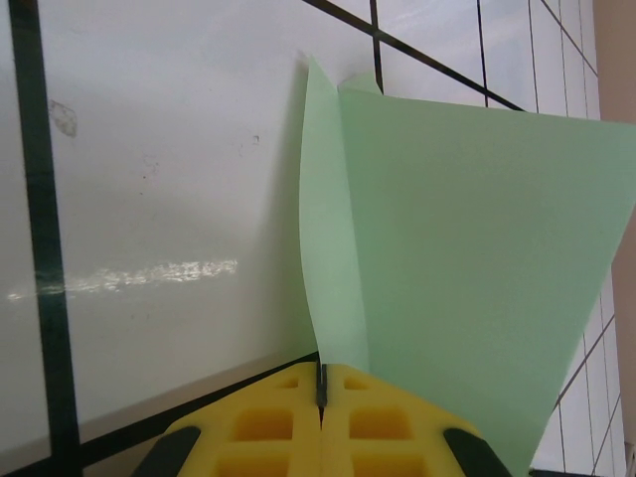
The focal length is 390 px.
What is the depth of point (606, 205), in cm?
9.1
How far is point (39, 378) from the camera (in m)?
0.061
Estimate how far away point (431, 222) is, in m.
0.108
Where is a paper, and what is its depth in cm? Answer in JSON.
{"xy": [462, 228], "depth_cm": 10.5}
